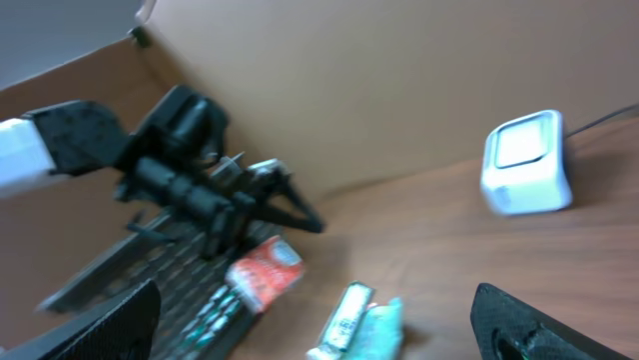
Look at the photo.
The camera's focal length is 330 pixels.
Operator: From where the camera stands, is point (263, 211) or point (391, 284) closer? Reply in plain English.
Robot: From the camera's viewpoint, the closer of point (263, 211) and point (391, 284) is point (263, 211).
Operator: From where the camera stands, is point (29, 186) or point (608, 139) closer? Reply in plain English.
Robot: From the camera's viewpoint, the closer of point (29, 186) and point (608, 139) is point (29, 186).
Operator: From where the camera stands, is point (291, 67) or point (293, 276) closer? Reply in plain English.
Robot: From the camera's viewpoint, the closer of point (291, 67) and point (293, 276) is point (293, 276).
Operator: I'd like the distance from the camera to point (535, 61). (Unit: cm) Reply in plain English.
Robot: The z-distance from the camera to point (535, 61) is 49.5 centimeters.
